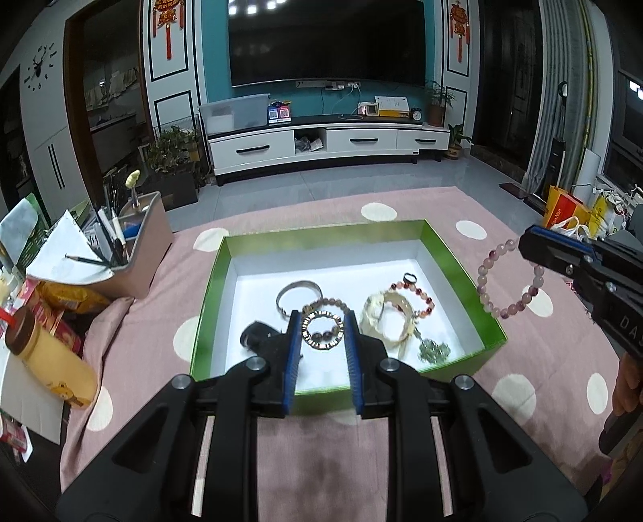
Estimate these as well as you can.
Operator: Where in the image can you see a green box?
Robot: (450, 257)
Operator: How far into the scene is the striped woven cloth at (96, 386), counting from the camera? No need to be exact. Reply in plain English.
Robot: There isn't a striped woven cloth in this view.
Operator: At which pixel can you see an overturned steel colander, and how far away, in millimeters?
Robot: This image doesn't seem to have an overturned steel colander in it.
Operator: Of the spot at pixel (182, 246) and the pink dotted cloth at (348, 461), which sits deeper in the scene? Reply in plain English.
Robot: the spot at pixel (182, 246)
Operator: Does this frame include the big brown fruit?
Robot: no
Operator: Give the depth of the spot at pixel (276, 110) relative to the camera. No need to be exact. Reply in plain English.
Robot: It's 1533 millimeters away.
